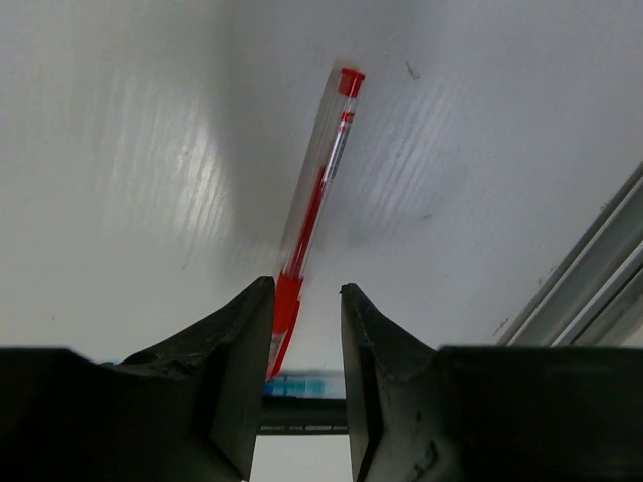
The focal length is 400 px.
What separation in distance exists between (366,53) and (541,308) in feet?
0.510

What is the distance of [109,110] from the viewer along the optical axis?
130mm

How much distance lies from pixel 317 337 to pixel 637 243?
0.527 feet

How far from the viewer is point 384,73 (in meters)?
0.133

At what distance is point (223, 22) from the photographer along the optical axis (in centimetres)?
12.0

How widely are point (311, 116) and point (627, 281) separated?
18.4 centimetres

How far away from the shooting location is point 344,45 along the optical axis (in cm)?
12.7

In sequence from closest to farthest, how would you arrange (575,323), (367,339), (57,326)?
(367,339) → (57,326) → (575,323)

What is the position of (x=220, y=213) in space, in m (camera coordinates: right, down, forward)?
(-0.040, -0.012, 0.154)

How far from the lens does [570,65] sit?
0.138 metres

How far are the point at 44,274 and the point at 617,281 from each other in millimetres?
268

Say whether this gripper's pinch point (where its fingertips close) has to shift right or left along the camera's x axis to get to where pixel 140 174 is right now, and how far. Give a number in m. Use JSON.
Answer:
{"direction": "left", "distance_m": 0.060}

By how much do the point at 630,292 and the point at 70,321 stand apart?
276mm

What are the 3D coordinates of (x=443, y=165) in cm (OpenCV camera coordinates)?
(4.7, -3.1, 15.3)

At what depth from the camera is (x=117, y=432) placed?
45 mm

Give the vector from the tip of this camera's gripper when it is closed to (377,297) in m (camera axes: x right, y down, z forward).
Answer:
(0.032, 0.008, 0.036)

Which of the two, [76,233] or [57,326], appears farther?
[57,326]

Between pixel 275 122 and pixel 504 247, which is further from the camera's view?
pixel 504 247

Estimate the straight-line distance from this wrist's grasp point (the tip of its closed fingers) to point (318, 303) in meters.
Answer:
0.036

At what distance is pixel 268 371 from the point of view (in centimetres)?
19.7

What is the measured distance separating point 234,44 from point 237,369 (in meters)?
0.098

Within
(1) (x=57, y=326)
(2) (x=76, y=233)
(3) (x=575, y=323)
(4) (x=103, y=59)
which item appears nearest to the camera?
(4) (x=103, y=59)

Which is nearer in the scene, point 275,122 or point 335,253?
point 275,122

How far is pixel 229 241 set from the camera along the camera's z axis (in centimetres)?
16.2

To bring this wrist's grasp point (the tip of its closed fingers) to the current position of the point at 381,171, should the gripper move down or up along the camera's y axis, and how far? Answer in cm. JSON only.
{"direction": "up", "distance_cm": 4.5}

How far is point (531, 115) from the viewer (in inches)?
5.76

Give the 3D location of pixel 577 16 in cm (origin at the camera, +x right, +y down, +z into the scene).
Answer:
(8.5, -7.6, 13.0)
